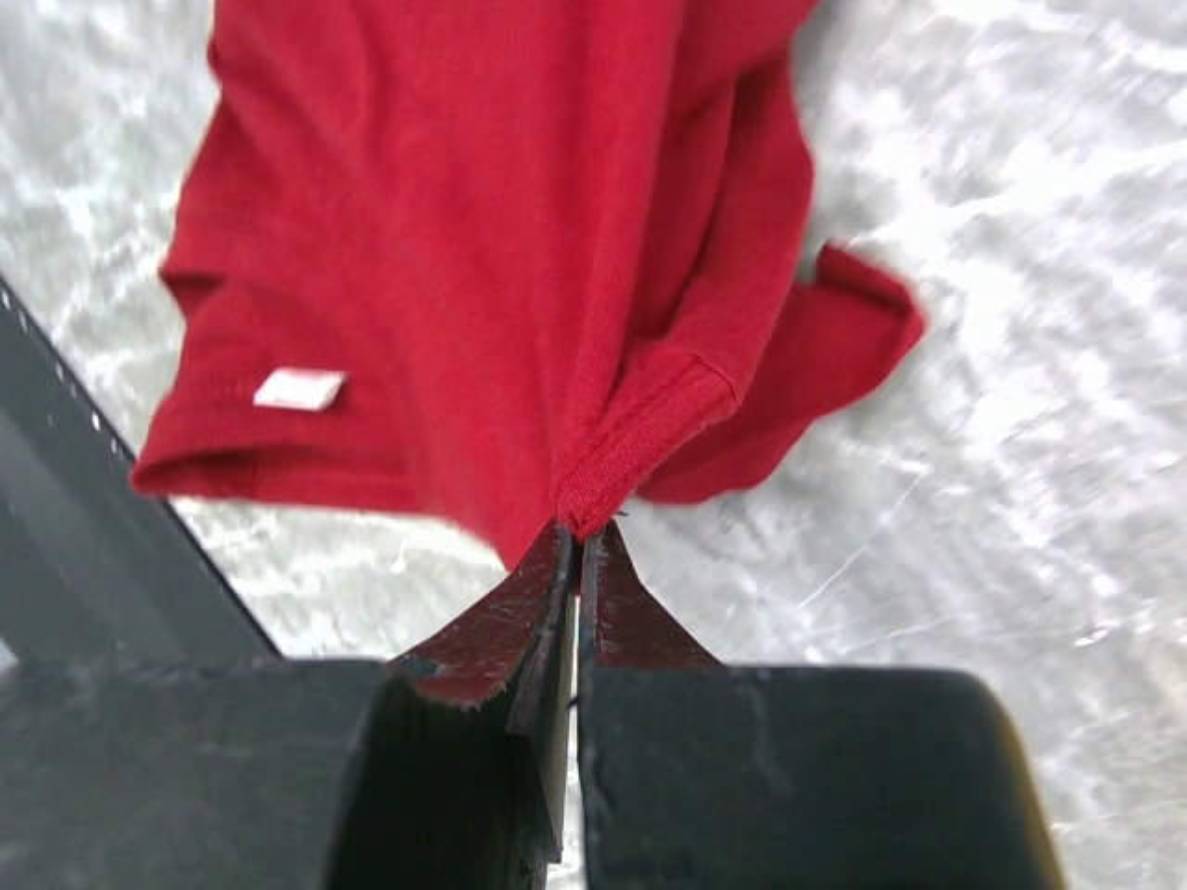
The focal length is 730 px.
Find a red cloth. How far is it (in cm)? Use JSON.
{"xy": [418, 264], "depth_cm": 23.5}
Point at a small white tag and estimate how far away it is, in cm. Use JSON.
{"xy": [290, 388], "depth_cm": 26.6}
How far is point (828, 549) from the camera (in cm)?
26.7
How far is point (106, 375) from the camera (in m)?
0.31
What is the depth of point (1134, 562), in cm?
24.9
